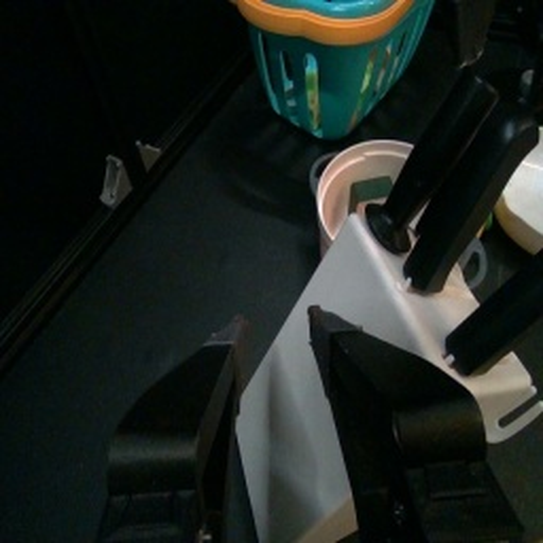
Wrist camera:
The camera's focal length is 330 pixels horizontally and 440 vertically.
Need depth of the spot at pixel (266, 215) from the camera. Roughly 0.340 m.
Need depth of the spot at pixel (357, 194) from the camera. Roughly 0.290 m.
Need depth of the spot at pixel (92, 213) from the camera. Roughly 0.339 m.
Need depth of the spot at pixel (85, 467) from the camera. Roughly 0.241 m.
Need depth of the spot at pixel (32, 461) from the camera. Roughly 0.247 m.
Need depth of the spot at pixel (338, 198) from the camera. Roughly 0.300 m.
